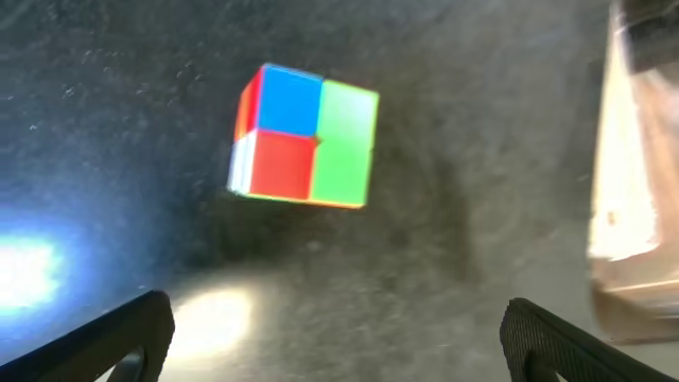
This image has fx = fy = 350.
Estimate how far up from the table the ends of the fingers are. 8.8 cm
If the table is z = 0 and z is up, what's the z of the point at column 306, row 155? 5.0 cm
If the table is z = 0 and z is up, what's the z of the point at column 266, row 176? 5.0 cm
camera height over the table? 17.9 cm
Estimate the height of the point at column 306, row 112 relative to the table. 5.0 cm
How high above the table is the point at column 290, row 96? 5.0 cm
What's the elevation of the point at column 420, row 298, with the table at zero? 0.0 cm
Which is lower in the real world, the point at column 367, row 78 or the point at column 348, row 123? The point at column 367, row 78
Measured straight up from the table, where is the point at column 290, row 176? 5.0 cm
